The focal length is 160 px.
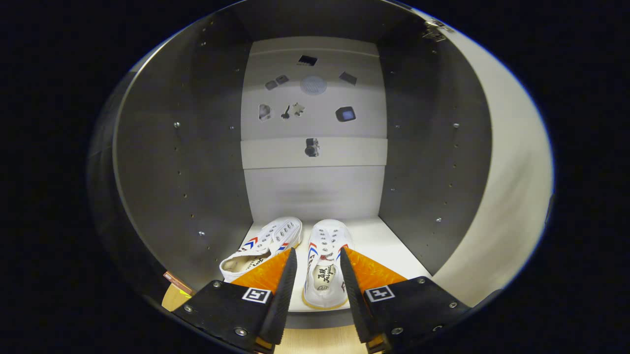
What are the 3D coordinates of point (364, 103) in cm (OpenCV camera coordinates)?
(10.9, -22.2, 33.1)

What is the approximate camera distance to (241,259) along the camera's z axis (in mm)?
202

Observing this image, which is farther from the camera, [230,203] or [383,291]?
[230,203]

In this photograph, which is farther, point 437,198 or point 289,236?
point 289,236

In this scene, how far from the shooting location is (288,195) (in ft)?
1.241

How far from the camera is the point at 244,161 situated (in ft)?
1.108

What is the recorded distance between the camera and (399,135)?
0.993 feet

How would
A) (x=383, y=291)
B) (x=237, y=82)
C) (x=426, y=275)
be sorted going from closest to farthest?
1. (x=383, y=291)
2. (x=426, y=275)
3. (x=237, y=82)

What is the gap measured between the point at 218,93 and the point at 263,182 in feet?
0.801

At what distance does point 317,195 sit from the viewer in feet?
1.266

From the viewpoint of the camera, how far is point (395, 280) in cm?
7.8

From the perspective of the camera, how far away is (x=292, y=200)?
0.383 m

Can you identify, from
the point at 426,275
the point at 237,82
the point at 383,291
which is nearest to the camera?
the point at 383,291

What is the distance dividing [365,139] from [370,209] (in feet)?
0.682

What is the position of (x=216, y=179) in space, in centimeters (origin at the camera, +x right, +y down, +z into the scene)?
(-16.2, -0.8, 21.8)

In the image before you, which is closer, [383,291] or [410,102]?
[383,291]

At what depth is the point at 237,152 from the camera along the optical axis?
1.010ft

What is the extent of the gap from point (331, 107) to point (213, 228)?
35.7 cm

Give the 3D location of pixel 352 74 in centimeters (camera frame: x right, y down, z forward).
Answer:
(8.2, -30.9, 30.7)

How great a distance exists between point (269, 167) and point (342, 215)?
23.0cm

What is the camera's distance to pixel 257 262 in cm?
20.4

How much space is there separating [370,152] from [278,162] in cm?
21.7
